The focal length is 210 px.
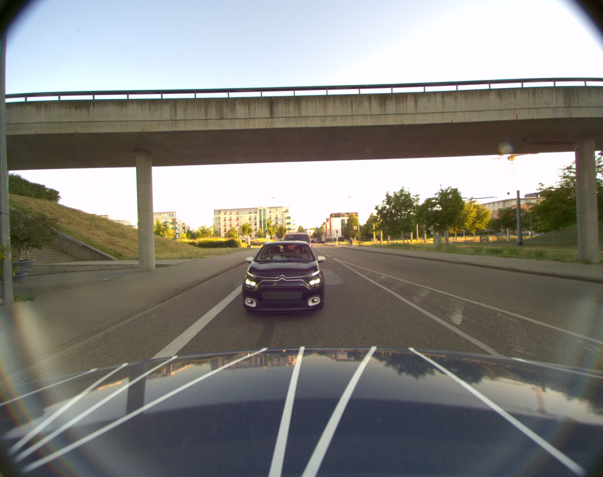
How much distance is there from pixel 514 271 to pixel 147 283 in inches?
577

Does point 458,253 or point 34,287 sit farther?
point 458,253

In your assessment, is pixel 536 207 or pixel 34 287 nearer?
pixel 34 287

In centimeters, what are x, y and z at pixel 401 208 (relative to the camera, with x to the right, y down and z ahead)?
(1231, -405, 2632)

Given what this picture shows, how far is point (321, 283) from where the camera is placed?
4.27m

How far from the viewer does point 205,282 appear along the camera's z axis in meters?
7.75

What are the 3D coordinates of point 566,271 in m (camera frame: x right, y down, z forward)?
(10.76, 1.24, 8.64)

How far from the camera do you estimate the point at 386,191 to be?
28552 mm

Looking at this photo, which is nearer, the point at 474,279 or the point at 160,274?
the point at 474,279

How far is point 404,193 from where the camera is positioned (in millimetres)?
28872

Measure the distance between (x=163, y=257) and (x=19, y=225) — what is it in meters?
9.16

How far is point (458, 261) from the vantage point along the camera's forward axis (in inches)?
498

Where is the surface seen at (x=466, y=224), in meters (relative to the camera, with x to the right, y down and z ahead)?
(33.53, -3.30, 43.30)

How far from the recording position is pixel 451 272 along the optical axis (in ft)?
31.5

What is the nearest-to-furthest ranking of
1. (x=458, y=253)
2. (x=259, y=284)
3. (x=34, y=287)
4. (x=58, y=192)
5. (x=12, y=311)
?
(x=259, y=284) < (x=12, y=311) < (x=34, y=287) < (x=458, y=253) < (x=58, y=192)

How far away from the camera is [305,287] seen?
12.7 ft

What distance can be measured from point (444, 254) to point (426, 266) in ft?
23.2

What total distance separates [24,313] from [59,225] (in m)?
6.65

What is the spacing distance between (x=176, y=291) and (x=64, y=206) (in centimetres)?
2431

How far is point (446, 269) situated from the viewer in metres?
10.5

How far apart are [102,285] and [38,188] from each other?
20886mm

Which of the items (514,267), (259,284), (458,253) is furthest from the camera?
(458,253)

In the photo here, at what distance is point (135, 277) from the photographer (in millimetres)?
9069
